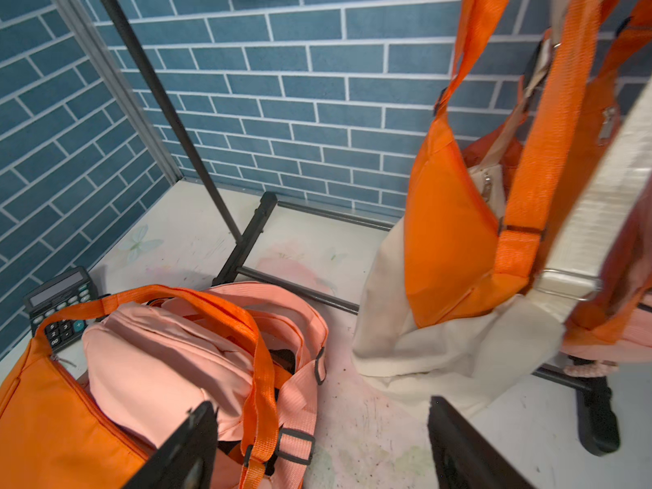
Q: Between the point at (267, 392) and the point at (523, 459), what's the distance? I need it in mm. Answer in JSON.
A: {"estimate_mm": 316}
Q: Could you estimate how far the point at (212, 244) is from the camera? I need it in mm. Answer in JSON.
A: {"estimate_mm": 611}
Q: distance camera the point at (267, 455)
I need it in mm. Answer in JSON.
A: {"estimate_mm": 252}
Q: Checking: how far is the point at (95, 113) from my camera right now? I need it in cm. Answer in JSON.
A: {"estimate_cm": 61.1}
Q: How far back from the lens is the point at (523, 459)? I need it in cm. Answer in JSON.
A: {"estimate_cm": 33.3}
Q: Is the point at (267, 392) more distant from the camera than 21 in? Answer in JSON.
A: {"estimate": false}
